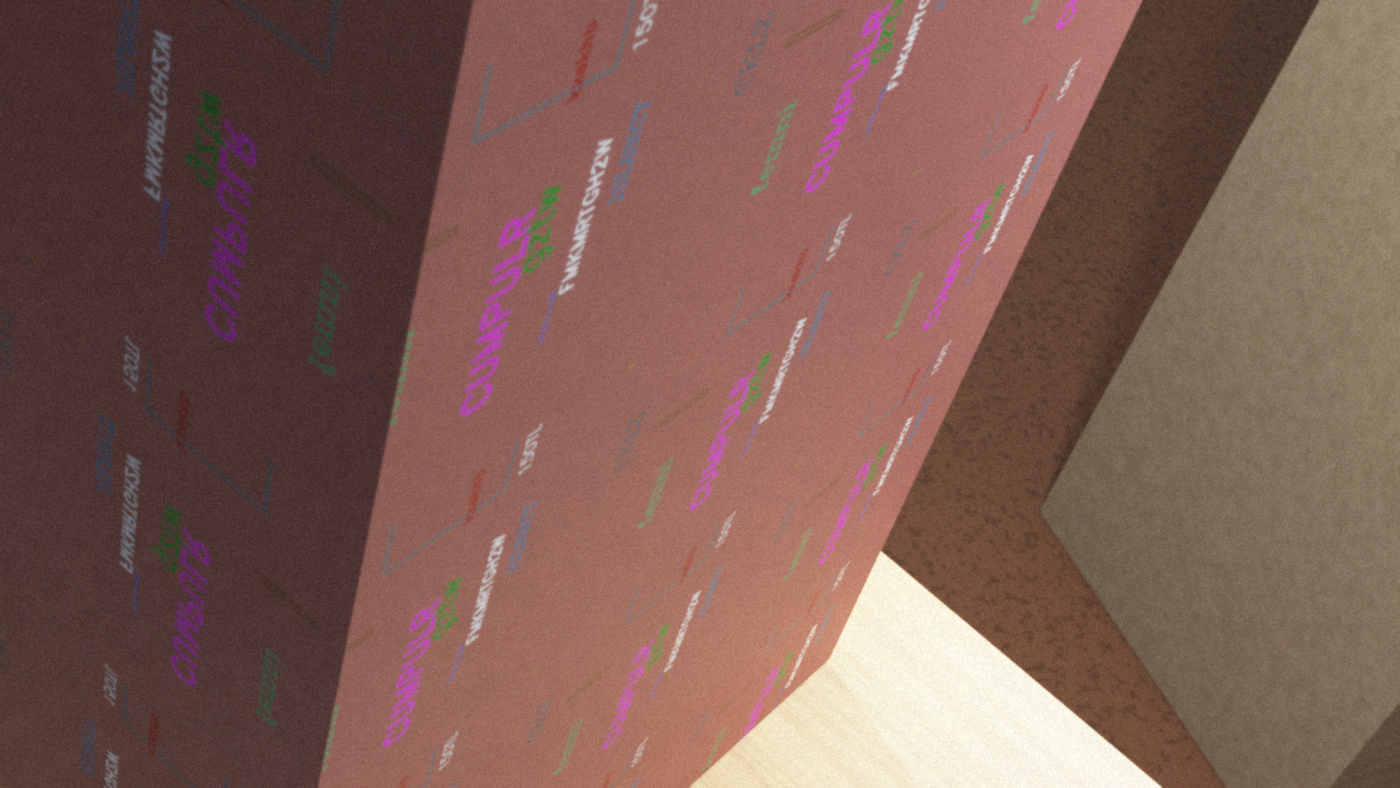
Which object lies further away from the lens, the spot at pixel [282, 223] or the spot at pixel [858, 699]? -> spot at pixel [858, 699]
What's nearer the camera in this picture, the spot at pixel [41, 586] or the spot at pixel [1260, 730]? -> spot at pixel [41, 586]
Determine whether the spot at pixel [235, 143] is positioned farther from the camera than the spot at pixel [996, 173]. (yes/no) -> no
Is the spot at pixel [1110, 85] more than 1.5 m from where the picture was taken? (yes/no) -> yes
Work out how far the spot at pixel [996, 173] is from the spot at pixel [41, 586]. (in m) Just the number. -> 0.141
